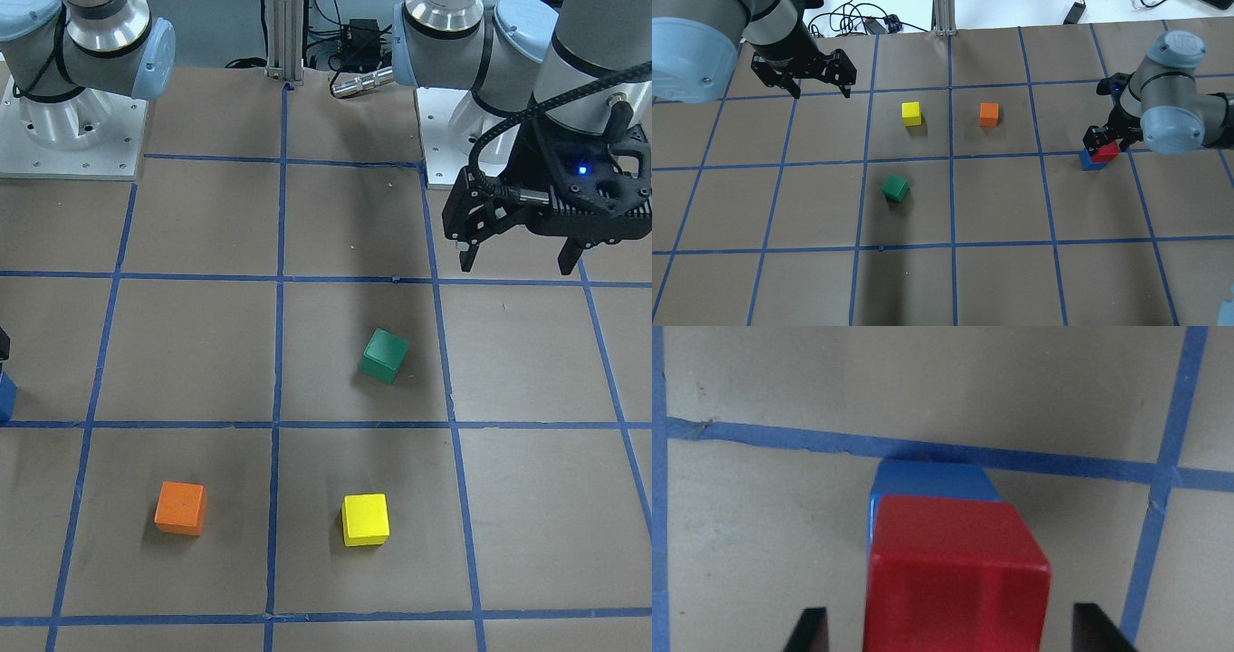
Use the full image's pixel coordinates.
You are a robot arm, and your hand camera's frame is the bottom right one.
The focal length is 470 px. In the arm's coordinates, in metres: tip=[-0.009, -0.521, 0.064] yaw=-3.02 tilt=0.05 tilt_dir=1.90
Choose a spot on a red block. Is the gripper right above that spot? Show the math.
Red block: pixel (955, 593)
Where the gripper would land: (947, 621)
Error right in the image ≈ 0.000 m
Error up in the image ≈ 0.026 m
Image right, in the arm's axes = (cos(yaw), sin(yaw)) = (cos(-3.02), sin(-3.02)) = (-0.993, -0.121)
Image up, in the arm's axes = (-sin(yaw), cos(yaw)) = (0.121, -0.993)
Move = error right × image right + error up × image up = 0.000 × (-0.993, -0.121) + 0.026 × (0.121, -0.993) = (0.003, -0.026) m
Goal = tip + move = (-0.009, -0.521) + (0.003, -0.026) = (-0.006, -0.547) m
Distance to move = √(0.003² + (-0.026)²) = 0.026 m
Lined up (within 0.02 m)? 0.026 ≥ 0.02, so no
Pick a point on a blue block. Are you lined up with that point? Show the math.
Blue block: pixel (932, 482)
Where the gripper would land: (947, 621)
Error right in the image ≈ -0.003 m
Error up in the image ≈ 0.041 m
Image right, in the arm's axes = (cos(yaw), sin(yaw)) = (cos(-3.02), sin(-3.02)) = (-0.993, -0.121)
Image up, in the arm's axes = (-sin(yaw), cos(yaw)) = (0.121, -0.993)
Move = error right × image right + error up × image up = -0.003 × (-0.993, -0.121) + 0.041 × (0.121, -0.993) = (0.008, -0.040) m
Goal = tip + move = (-0.009, -0.521) + (0.008, -0.040) = (-0.001, -0.561) m
Distance to move = √(0.008² + (-0.040)²) = 0.041 m
Lined up (within 0.02 m)? 0.041 ≥ 0.02, so no
